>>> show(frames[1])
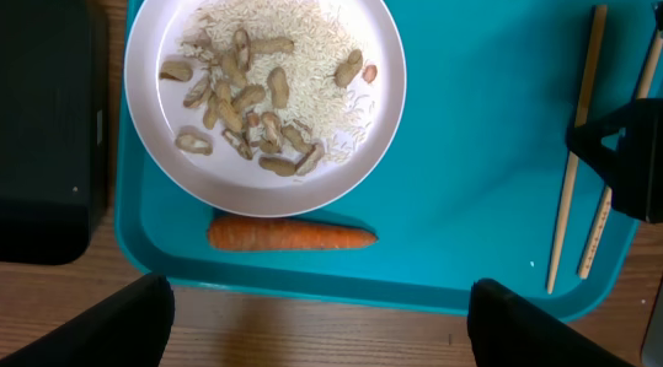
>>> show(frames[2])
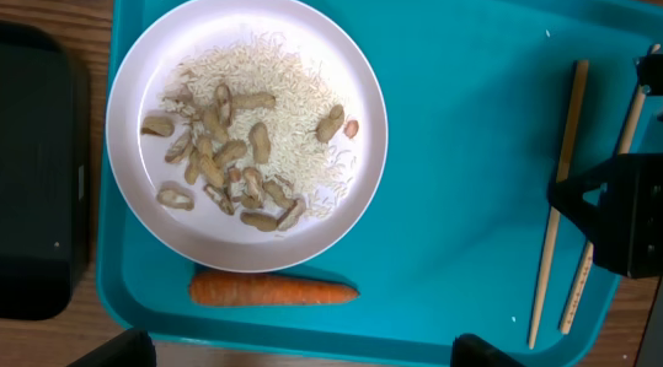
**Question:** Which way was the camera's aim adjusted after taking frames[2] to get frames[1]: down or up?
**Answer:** Down

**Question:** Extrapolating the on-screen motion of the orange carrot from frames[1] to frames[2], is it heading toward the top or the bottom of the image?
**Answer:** The bottom

